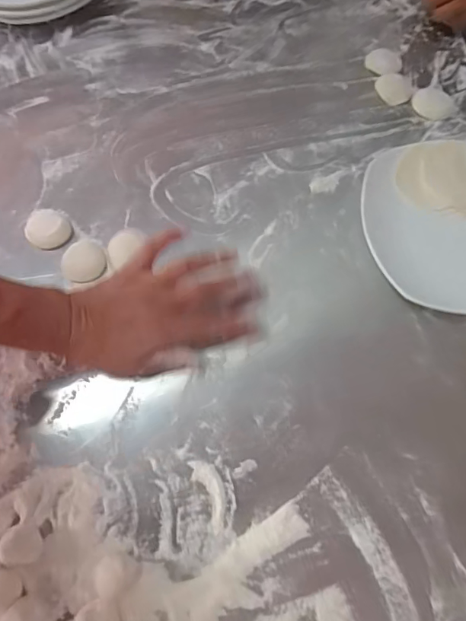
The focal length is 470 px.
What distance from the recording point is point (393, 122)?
50.4cm

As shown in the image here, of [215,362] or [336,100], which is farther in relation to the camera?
[336,100]

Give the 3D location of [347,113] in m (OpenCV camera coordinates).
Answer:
(0.127, -0.219, 0.508)

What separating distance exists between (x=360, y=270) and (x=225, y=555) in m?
0.27

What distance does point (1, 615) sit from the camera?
334mm

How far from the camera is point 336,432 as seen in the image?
0.40 metres

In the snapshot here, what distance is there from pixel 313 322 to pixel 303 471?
130 mm

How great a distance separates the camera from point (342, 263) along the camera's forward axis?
44.9cm

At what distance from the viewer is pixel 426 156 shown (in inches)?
18.37

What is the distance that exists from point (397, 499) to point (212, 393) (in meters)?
0.17

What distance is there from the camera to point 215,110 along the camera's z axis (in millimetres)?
500

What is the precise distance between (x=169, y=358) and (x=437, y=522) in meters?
0.25

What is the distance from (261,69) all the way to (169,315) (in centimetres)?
32.3

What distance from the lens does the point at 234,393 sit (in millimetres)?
408

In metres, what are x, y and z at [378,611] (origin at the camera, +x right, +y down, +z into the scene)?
(0.109, 0.225, 0.359)

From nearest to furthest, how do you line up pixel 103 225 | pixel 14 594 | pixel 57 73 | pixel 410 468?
pixel 14 594 < pixel 410 468 < pixel 103 225 < pixel 57 73

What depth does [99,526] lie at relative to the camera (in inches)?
14.64

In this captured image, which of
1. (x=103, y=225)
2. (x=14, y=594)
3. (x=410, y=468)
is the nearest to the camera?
(x=14, y=594)

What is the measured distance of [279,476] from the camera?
0.39 metres

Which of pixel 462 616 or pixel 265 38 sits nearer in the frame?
pixel 462 616

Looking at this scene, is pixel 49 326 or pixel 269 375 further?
pixel 269 375

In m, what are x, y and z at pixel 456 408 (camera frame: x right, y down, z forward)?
(0.196, 0.085, 0.410)
